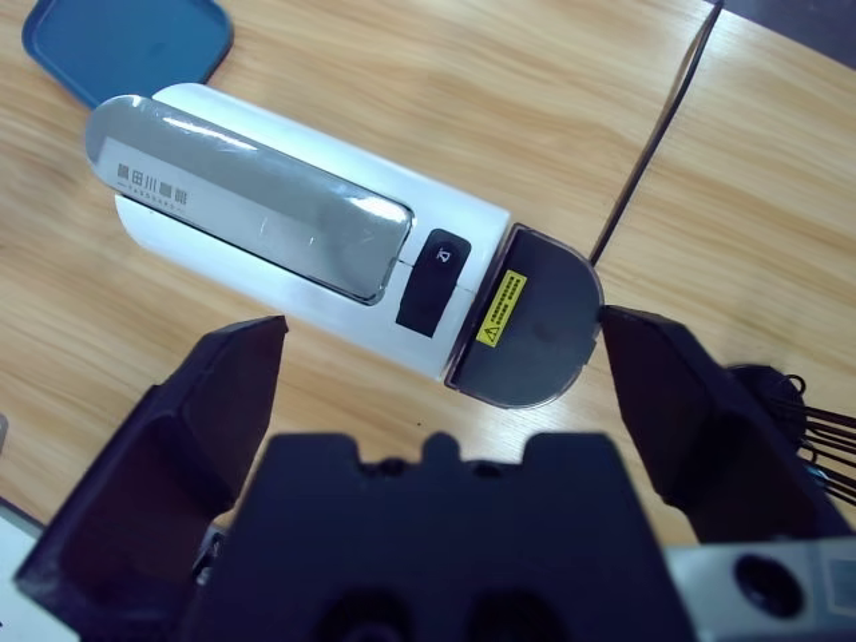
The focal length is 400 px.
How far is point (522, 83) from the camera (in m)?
0.390
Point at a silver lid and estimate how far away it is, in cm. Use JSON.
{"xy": [248, 201], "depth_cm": 18.8}
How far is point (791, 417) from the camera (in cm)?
36.3
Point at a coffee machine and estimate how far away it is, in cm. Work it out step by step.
Pixel: (323, 256)
Edge pixels: (88, 123), (592, 350)
Span in pixels = √((592 − 88)² + (350 − 123)²) = 553 px
True span ≈ 28.3 cm
Distance from the camera = focal length × true span / span in pixels = 400 × 28.3 / 553 = 20.5 cm
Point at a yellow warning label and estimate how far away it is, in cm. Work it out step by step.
Pixel: (504, 305)
Edge pixels: (484, 344), (517, 274)
Span in pixels = √((517 − 484)² + (344 − 274)²) = 77 px
True span ≈ 4.5 cm
Distance from the camera = focal length × true span / span in pixels = 400 × 4.5 / 77 = 23.4 cm
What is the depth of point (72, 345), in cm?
43.7
